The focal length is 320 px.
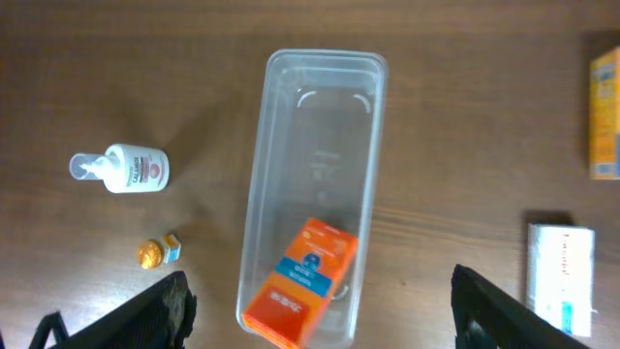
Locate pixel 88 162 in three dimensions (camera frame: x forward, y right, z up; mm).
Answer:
(358, -251, 13)

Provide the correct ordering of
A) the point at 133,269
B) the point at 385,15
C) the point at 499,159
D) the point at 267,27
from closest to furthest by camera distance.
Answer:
1. the point at 499,159
2. the point at 385,15
3. the point at 267,27
4. the point at 133,269

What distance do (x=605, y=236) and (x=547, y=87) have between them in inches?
7.46

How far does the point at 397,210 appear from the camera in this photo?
417mm

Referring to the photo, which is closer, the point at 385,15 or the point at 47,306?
the point at 385,15

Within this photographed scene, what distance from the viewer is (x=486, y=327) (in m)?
0.07

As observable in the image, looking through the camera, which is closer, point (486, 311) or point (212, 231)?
point (486, 311)

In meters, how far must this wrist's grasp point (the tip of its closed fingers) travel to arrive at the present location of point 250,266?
0.28

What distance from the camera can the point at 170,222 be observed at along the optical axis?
1.588 ft

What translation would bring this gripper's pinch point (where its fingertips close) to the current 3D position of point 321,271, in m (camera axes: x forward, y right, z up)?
(0.247, 0.015, -0.072)

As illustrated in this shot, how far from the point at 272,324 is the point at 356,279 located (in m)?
0.10

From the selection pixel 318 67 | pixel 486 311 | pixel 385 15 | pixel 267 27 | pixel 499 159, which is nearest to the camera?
pixel 486 311

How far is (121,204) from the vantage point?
0.50 meters

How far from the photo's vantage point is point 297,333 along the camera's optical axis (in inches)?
11.91

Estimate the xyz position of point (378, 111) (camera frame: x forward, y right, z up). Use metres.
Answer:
(0.341, 0.077, 0.068)

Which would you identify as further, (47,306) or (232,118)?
(47,306)

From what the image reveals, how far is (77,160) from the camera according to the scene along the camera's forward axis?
0.35 meters

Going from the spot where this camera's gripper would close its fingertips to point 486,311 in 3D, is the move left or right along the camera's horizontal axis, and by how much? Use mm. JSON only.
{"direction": "right", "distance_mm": 42}

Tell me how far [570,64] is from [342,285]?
15.72 inches

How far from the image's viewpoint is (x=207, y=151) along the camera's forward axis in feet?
1.56

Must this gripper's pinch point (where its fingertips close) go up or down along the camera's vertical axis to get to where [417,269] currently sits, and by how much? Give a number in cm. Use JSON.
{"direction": "down", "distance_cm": 9.0}

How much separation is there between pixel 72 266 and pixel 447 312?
22.98 inches

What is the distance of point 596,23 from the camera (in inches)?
14.88

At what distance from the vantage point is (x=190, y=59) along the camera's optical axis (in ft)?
1.59

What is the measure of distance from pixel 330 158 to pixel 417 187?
12.1 centimetres

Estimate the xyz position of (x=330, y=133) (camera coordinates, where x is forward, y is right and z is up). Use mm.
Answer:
(438, 33, 56)

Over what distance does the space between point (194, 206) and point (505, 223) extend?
428mm
